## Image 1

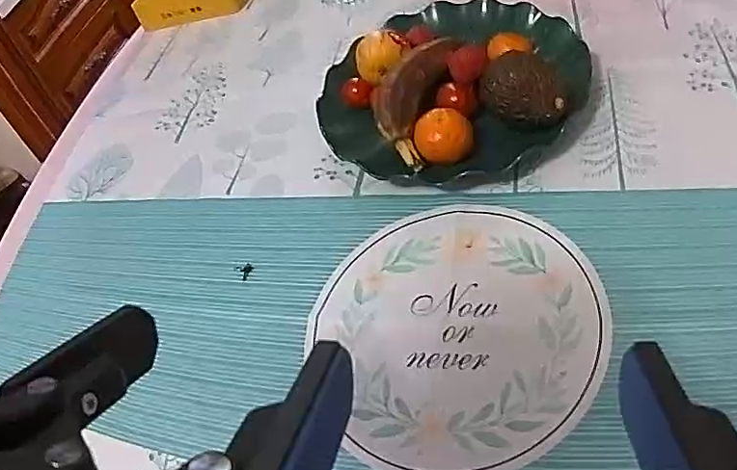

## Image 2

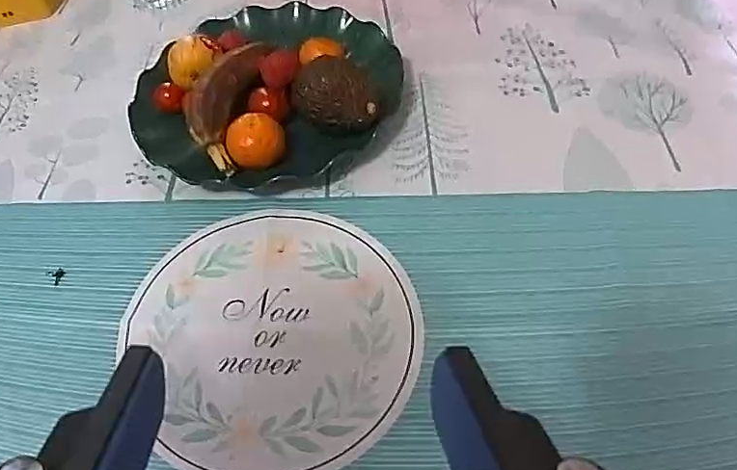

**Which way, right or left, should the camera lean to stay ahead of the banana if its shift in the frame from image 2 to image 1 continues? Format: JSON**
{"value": "right"}

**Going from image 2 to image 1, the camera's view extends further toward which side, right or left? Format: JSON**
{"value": "left"}

